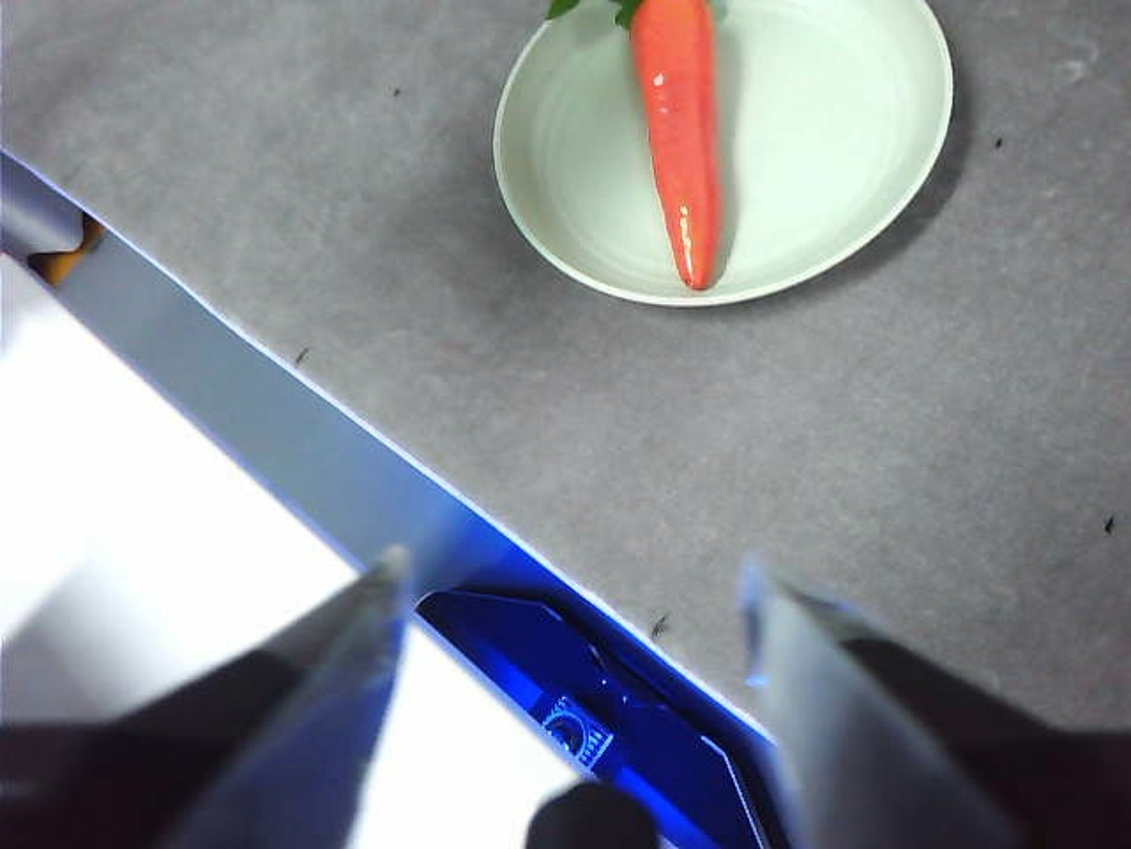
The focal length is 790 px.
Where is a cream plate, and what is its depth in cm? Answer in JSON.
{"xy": [834, 87], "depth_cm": 36.0}
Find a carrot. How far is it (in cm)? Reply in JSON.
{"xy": [668, 30], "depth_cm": 34.8}
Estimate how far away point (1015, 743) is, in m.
0.07
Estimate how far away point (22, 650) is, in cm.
37.1
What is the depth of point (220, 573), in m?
0.36
